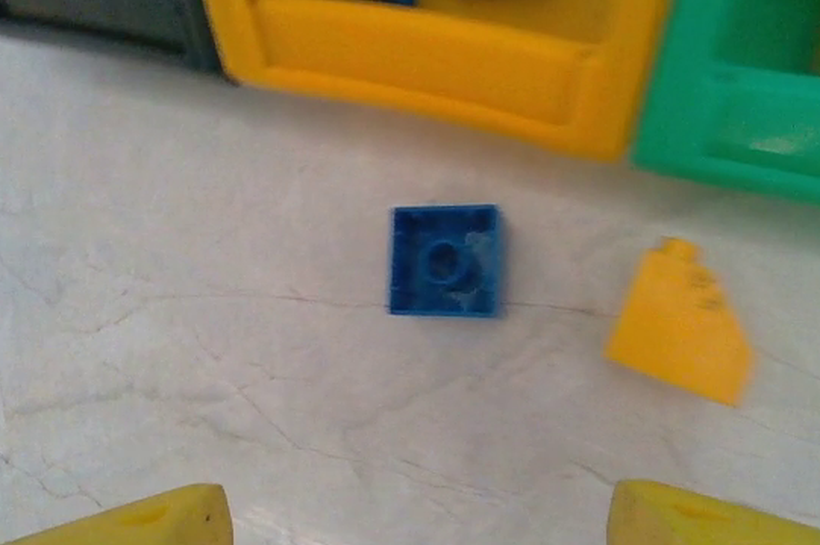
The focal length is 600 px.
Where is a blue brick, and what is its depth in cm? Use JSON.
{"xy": [447, 249], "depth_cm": 17.3}
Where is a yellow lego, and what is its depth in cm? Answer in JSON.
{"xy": [679, 333], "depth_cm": 14.1}
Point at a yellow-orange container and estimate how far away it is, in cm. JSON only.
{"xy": [544, 68], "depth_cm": 14.2}
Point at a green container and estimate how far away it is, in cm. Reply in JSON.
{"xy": [743, 112], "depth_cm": 12.8}
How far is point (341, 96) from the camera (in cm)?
17.1
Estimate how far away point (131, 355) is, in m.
0.228
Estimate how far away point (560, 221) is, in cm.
18.2
